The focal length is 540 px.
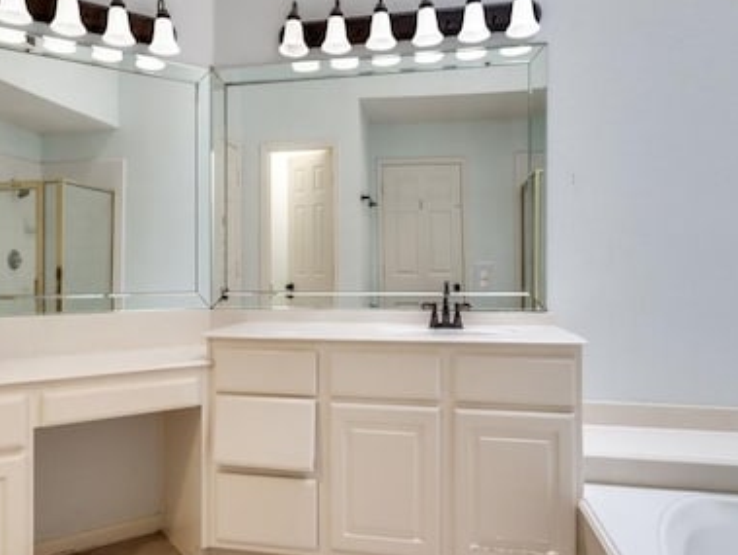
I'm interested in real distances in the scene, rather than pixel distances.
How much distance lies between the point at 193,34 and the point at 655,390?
2.46 metres

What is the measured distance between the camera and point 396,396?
1884 mm

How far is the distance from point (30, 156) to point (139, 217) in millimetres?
463

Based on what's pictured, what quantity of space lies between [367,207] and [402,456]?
105cm

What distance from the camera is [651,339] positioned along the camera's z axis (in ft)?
7.26

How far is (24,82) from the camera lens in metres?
1.98

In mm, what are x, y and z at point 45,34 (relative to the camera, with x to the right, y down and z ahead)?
(-1279, -959, 2035)

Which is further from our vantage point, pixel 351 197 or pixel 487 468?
pixel 351 197

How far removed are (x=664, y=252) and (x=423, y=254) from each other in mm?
920

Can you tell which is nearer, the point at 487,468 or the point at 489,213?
the point at 487,468

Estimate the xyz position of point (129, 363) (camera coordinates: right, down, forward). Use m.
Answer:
(-0.86, 0.31, 1.86)

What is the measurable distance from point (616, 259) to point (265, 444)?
153 cm

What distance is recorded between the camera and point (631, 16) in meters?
2.20

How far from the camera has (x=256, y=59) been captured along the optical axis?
96.1 inches

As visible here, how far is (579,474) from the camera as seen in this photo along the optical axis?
181 cm

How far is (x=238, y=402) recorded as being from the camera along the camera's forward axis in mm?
1937

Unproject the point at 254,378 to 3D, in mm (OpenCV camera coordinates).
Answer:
(-427, 370, 1941)

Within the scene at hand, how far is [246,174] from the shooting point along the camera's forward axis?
96.4 inches

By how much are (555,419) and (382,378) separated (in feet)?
1.89

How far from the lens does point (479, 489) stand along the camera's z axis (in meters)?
1.84

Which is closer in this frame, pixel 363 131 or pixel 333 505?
pixel 333 505
